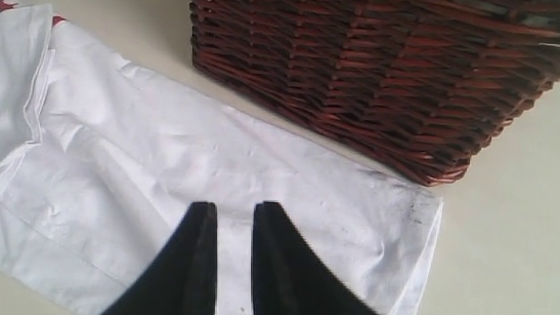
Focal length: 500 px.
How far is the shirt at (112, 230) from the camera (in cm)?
44.2
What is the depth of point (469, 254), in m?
0.415
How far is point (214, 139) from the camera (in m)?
0.475
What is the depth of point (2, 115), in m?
0.480
